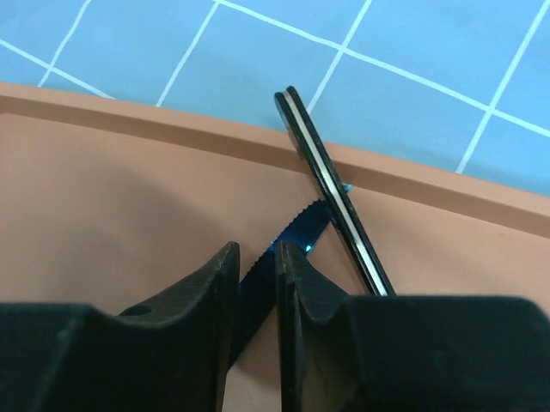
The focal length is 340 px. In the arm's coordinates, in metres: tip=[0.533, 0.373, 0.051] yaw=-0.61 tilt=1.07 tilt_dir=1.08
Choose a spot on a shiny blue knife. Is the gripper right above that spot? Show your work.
Shiny blue knife: pixel (256, 298)
Where the gripper would land: (262, 248)
Offset right in the image ~ 0.000 m
Offset up in the image ~ -0.022 m
Image right, in the arm's axes = (cos(yaw), sin(yaw)) = (cos(-0.61), sin(-0.61)) = (0.820, -0.573)
Image up, in the arm's axes = (-sin(yaw), cos(yaw)) = (0.573, 0.820)
Move = offset right * image right + offset up * image up = 0.000 * (0.820, -0.573) + (-0.022) * (0.573, 0.820) = (-0.013, -0.018) m
Target = tip + move = (0.533, 0.373) + (-0.013, -0.018) = (0.520, 0.355) m
Distance to move = sqrt((-0.013)**2 + (-0.018)**2) = 0.022 m
Lined up (within 0.02 m)? 0.022 >= 0.02, so no
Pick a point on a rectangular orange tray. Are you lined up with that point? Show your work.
Rectangular orange tray: pixel (125, 193)
Where the gripper would land: (262, 248)
Offset right in the image ~ -0.072 m
Offset up in the image ~ 0.029 m
Image right, in the arm's axes = (cos(yaw), sin(yaw)) = (cos(-0.61), sin(-0.61)) = (0.820, -0.573)
Image up, in the arm's axes = (-sin(yaw), cos(yaw)) = (0.573, 0.820)
Move = offset right * image right + offset up * image up = -0.072 * (0.820, -0.573) + 0.029 * (0.573, 0.820) = (-0.042, 0.065) m
Target = tip + move = (0.533, 0.373) + (-0.042, 0.065) = (0.491, 0.438) m
Distance to move = sqrt((-0.042)**2 + 0.065**2) = 0.077 m
Lined up (within 0.02 m)? 0.077 >= 0.02, so no
